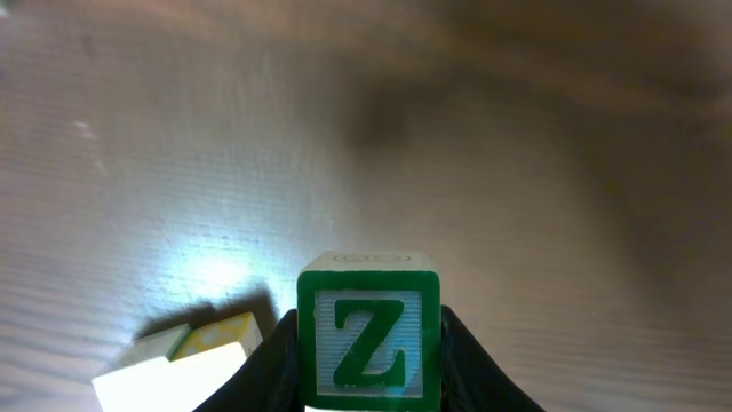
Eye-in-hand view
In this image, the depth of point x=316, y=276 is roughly 7.8 cm.
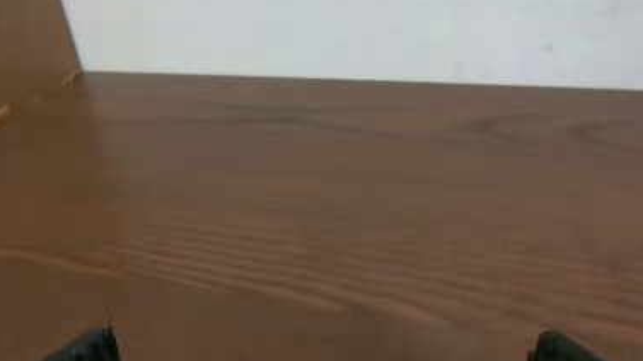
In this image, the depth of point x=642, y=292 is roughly 32.7 cm.
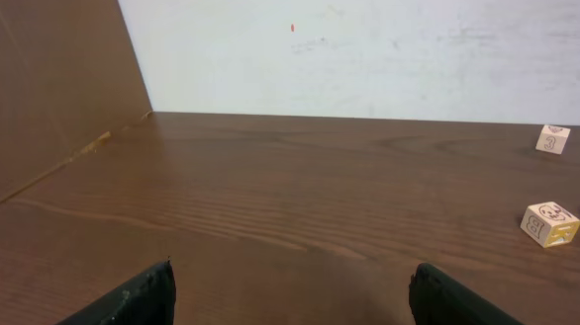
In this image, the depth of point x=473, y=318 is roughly 6.3 cm.
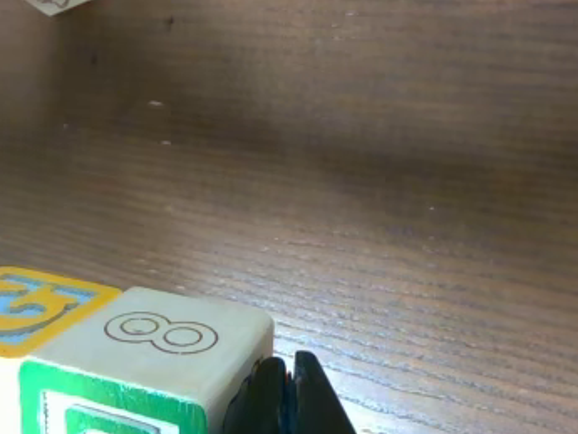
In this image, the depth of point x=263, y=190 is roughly 20.6 cm.
